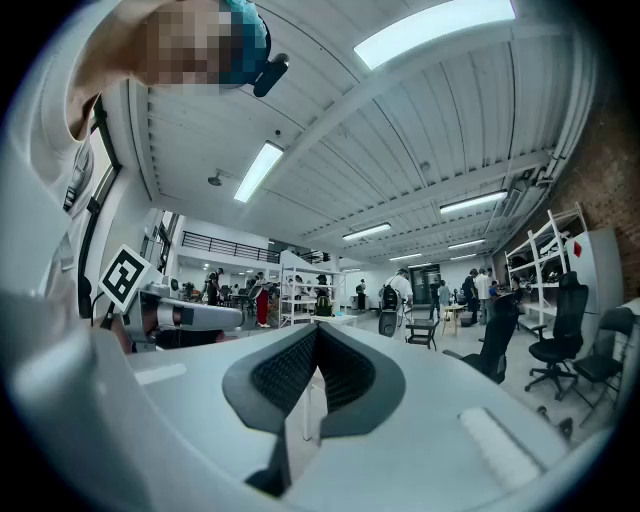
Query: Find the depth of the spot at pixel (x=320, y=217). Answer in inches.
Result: 137.1 inches
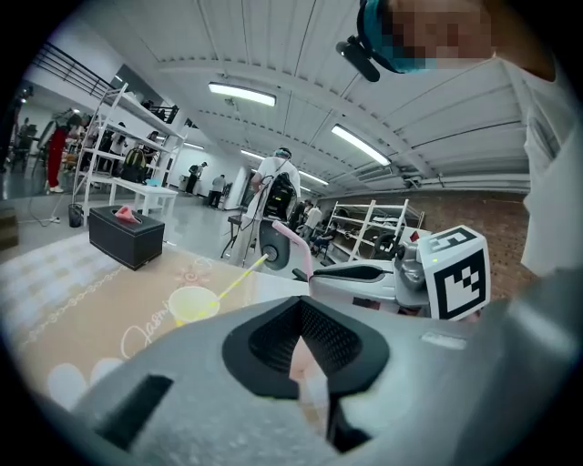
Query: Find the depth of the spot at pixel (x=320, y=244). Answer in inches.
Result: 160.9 inches
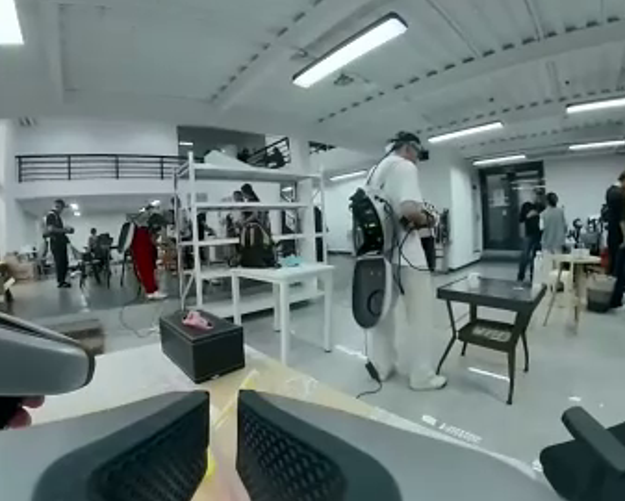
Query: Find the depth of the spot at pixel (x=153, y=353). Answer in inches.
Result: 23.7 inches
